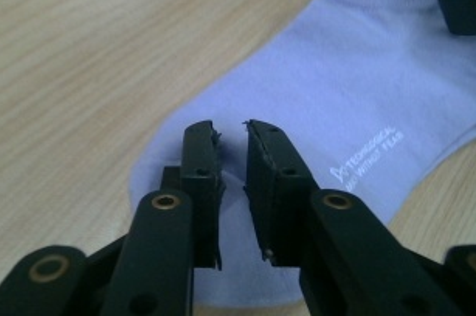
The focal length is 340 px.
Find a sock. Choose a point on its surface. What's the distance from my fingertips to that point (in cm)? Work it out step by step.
Where the fingertips would meet: at (224, 152), depth: about 11.4 cm
Sock: at (363, 92), depth: about 14.6 cm
Forward = object depth - fingertip depth = 14.6 - 11.4 = 3.2 cm
Right of the fingertips: about 6.4 cm
Down from the fingertips: about -2.4 cm
Total distance = sqrt(forward^2 + right^2 + down^2) = sqrt(3.2^2 + 6.4^2 + (-2.4)^2) = 7.5 cm
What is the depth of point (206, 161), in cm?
8.2
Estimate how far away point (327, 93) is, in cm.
14.3
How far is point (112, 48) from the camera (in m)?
0.152
